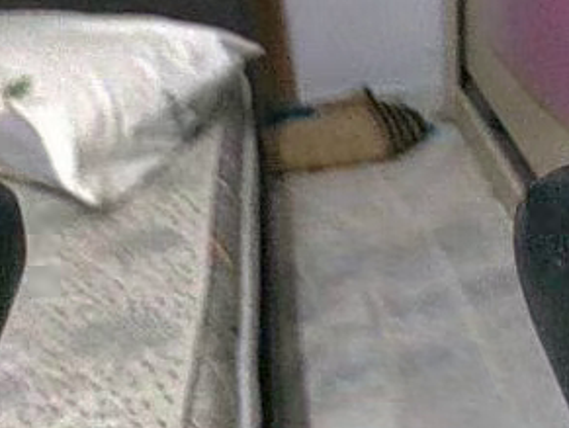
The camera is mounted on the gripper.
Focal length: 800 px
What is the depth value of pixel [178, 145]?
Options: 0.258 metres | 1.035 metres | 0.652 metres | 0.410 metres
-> 1.035 metres
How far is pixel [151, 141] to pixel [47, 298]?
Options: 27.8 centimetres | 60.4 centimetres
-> 27.8 centimetres
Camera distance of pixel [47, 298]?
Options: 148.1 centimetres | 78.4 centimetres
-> 78.4 centimetres
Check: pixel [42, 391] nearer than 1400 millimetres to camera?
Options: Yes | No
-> Yes
